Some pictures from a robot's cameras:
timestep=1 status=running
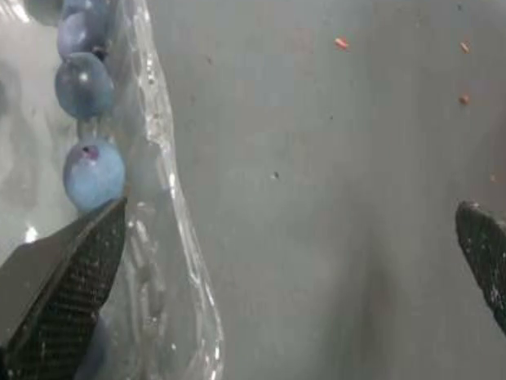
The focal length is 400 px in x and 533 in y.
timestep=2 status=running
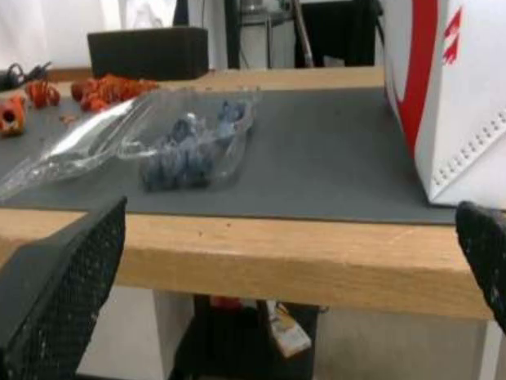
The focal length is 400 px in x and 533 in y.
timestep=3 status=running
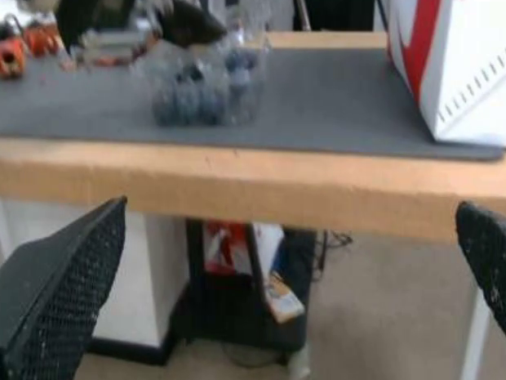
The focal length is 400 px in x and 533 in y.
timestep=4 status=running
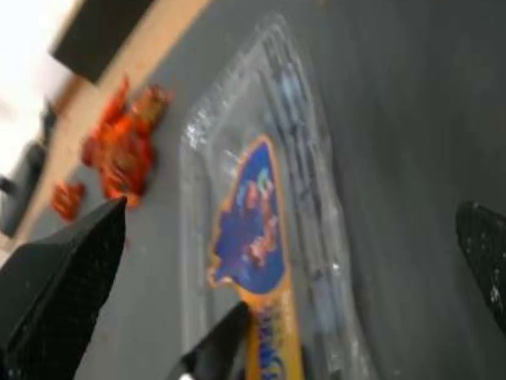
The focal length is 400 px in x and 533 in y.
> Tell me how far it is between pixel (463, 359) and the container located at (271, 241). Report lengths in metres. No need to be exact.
0.11 meters
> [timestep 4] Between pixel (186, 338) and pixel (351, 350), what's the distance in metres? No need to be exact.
0.13 meters
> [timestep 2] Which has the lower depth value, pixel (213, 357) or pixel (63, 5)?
Pixel (63, 5)
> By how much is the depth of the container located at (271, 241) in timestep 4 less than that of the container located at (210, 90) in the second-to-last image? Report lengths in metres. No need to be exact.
0.05 meters
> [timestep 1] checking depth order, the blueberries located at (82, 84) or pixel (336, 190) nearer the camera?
The blueberries located at (82, 84)
